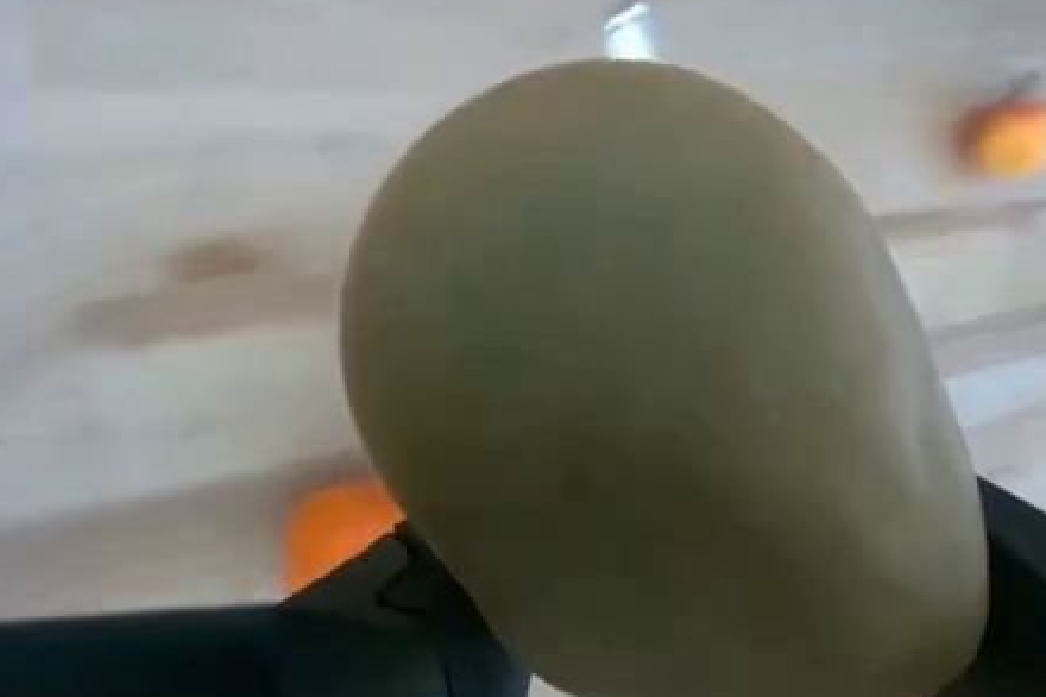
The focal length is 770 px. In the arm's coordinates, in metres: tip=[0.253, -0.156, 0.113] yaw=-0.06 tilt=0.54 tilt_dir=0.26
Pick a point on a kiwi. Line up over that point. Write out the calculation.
Kiwi: at (659, 396)
Going straight down, the gripper lands at: (452, 324)
Error right in the image ≈ -0.031 m, after correcting for the viewing angle (in raw pixels, the point is right of the landing spot)
Error up in the image ≈ 0.023 m, after correcting for the viewing angle (in raw pixels, the point is below the landing spot)
Image right, in the arm's axes = (cos(yaw), sin(yaw)) = (cos(-0.06), sin(-0.06)) = (0.998, -0.060)
Image up, in the arm's axes = (-sin(yaw), cos(yaw)) = (0.060, 0.998)
Move = error right * image right + error up * image up = -0.031 * (0.998, -0.060) + 0.023 * (0.060, 0.998) = (-0.030, 0.025) m
New position = tip + move = (0.253, -0.156) + (-0.030, 0.025) = (0.223, -0.131) m
Distance to move = sqrt((-0.030)^2 + 0.025^2) = 0.039 m
Lined up already (within 0.02 m)? 0.039 >= 0.02, so no
